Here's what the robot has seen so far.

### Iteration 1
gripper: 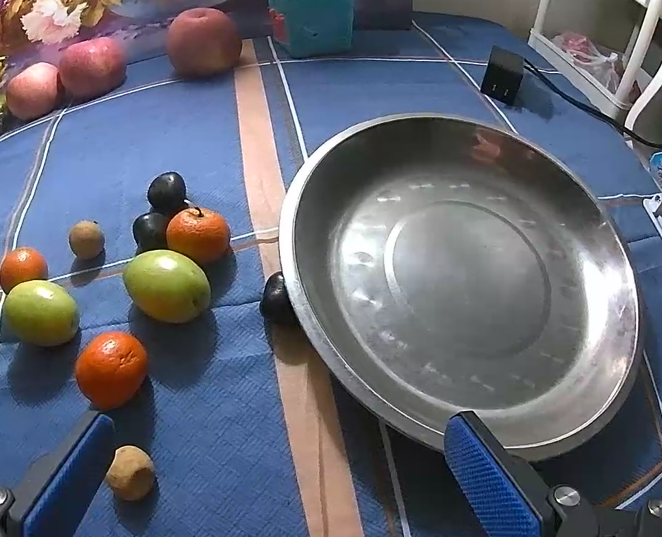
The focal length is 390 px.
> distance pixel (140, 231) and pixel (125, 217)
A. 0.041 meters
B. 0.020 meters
A. 0.041 meters
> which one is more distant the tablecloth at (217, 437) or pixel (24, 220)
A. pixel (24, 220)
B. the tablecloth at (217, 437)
A. pixel (24, 220)
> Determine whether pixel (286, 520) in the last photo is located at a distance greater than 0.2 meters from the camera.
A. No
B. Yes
A. No

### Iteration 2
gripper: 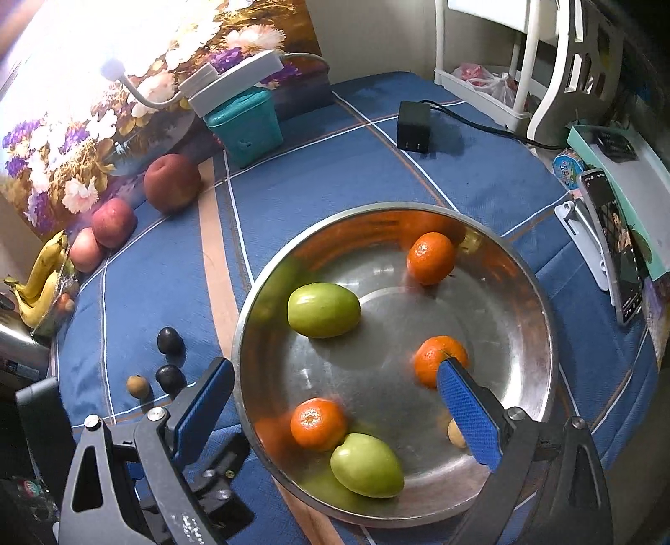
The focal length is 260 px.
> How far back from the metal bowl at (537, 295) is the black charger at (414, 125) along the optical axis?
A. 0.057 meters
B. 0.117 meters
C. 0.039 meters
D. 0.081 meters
D. 0.081 meters
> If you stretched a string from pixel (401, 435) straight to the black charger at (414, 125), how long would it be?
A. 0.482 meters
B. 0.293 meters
B. 0.293 meters
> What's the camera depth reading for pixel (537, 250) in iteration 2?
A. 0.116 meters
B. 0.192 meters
B. 0.192 meters
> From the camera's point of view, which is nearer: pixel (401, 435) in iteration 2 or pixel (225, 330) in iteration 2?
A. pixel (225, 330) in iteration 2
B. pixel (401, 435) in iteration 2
B. pixel (401, 435) in iteration 2
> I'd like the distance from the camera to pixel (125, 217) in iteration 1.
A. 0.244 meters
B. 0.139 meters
A. 0.244 meters
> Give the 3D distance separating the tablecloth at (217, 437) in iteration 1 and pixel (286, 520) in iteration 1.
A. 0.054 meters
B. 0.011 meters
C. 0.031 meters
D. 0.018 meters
A. 0.054 meters
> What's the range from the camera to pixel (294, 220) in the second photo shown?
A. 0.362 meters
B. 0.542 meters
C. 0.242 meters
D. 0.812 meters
C. 0.242 meters
